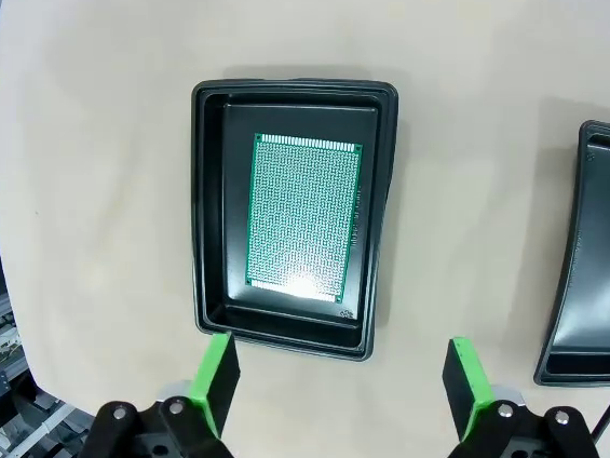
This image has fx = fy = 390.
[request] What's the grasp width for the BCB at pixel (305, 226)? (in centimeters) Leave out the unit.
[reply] 8.2
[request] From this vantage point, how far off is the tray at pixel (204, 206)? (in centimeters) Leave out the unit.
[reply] 27.0
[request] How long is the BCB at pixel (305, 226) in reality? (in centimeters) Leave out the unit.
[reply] 12.0
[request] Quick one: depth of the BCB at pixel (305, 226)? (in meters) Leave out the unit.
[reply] 0.284
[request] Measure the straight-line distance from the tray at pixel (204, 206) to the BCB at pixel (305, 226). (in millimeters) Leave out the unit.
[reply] 75
